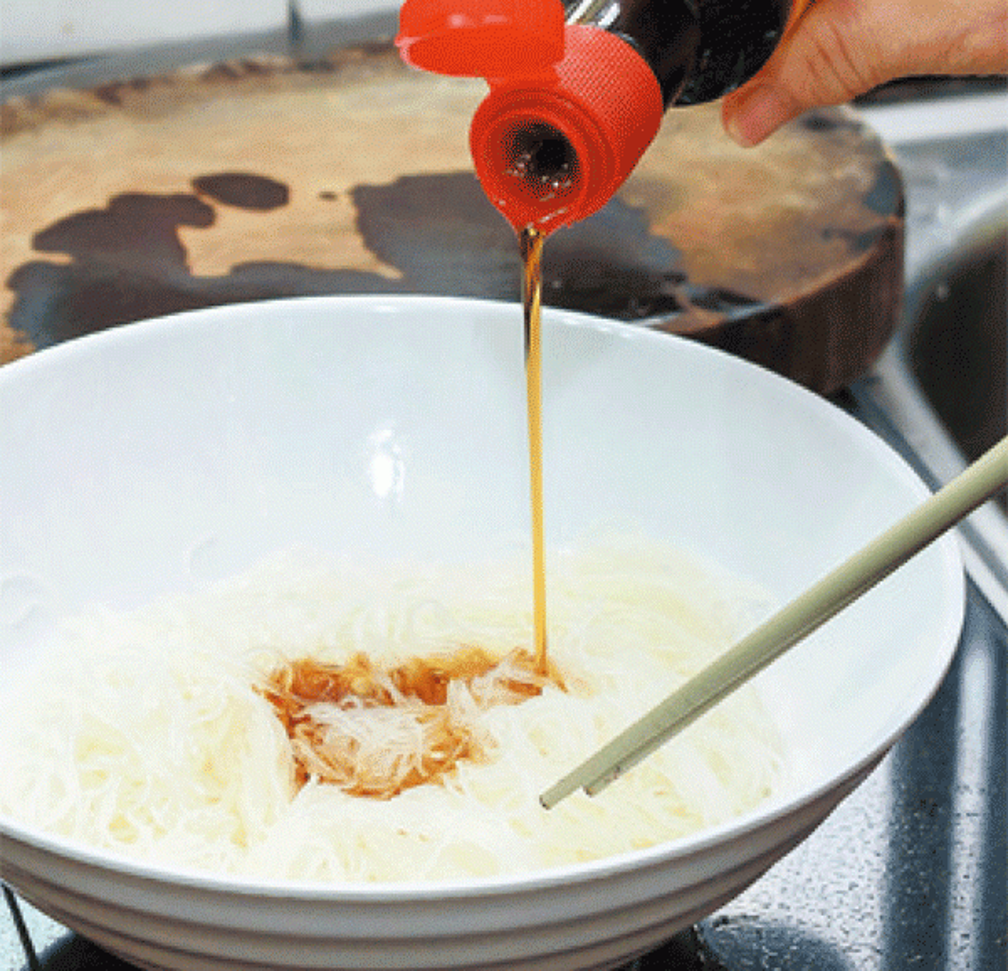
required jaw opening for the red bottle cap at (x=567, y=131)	3.4 cm
